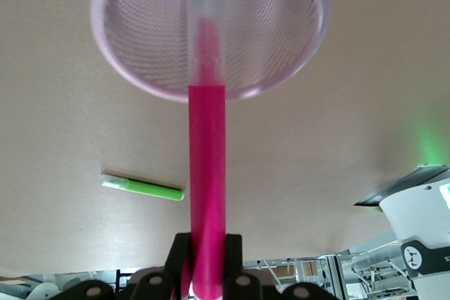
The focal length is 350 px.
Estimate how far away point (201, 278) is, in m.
0.137
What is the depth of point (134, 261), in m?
0.996
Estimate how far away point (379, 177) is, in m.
0.574
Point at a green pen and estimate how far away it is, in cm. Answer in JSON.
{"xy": [116, 182], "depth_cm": 47.0}
